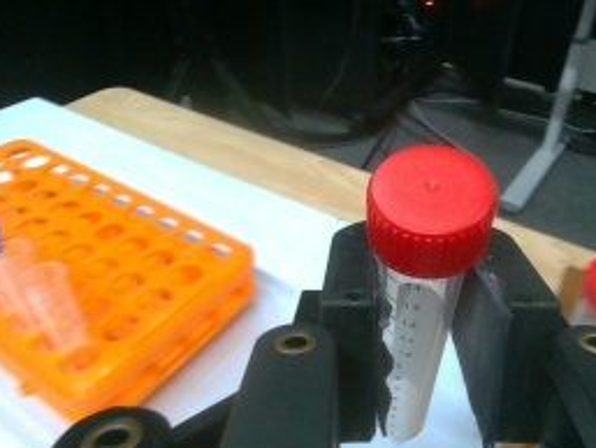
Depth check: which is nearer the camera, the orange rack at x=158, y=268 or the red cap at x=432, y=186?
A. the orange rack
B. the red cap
B. the red cap
